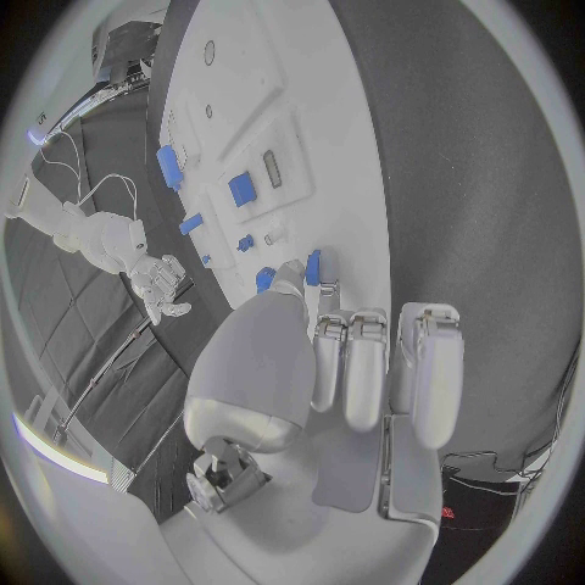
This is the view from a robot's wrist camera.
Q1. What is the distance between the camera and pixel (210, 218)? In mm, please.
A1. About 222 millimeters.

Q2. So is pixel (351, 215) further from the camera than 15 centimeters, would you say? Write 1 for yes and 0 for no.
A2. 0

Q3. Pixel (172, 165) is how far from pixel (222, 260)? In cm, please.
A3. ~17.1 centimeters

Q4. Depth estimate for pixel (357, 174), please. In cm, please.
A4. I'd say 9.2 centimeters.

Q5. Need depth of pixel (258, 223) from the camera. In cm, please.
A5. Its depth is about 17.6 centimeters.

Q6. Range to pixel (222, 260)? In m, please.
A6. It's about 0.264 meters away.

